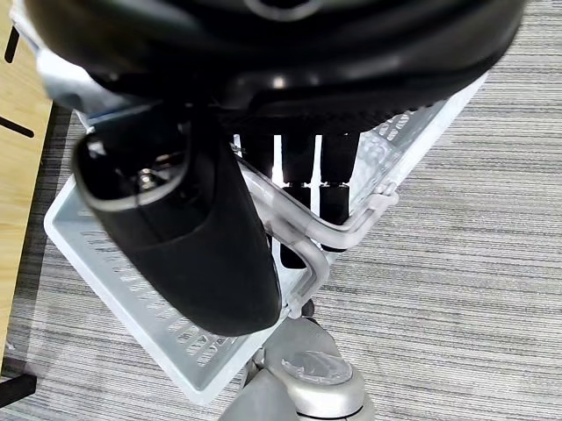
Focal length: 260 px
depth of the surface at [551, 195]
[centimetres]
50.3 cm.
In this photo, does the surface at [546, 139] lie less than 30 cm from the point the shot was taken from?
No.
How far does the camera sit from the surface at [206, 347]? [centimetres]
28.8 cm.
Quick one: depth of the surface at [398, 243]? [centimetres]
54.0 cm.
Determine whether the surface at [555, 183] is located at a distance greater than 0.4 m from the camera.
Yes.
